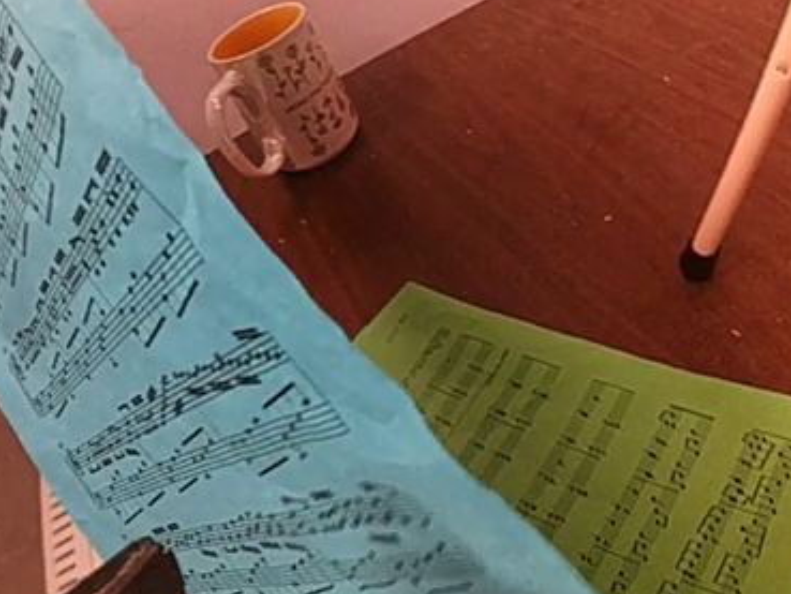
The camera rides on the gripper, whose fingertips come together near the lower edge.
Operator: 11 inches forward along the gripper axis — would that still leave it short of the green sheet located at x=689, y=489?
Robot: no
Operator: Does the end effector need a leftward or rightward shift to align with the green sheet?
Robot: Right, judging by the image.
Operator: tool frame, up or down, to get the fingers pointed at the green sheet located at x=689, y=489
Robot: The gripper should go down.
